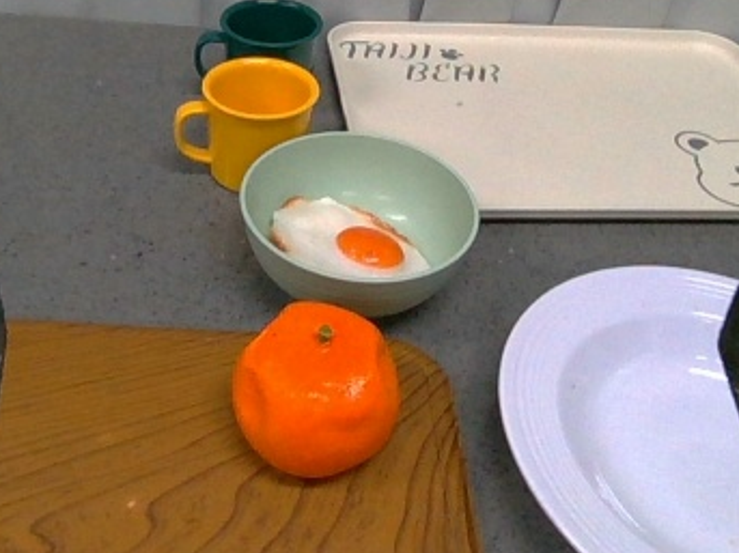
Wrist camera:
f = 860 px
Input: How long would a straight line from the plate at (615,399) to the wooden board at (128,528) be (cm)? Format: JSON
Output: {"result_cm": 24.8}
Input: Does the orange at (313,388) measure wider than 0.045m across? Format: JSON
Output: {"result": true}
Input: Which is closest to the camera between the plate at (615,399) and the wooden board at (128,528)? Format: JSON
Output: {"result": "wooden board"}
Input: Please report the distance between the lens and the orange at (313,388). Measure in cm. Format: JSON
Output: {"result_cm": 35.4}
